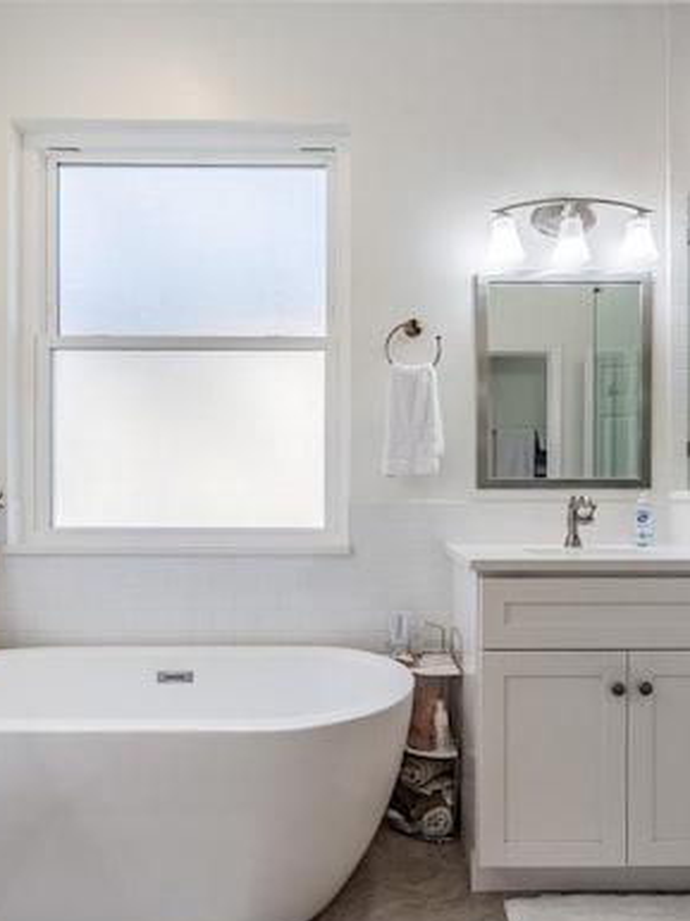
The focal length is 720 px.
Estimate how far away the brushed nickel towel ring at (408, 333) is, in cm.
234.2
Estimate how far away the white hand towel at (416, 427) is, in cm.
227.9
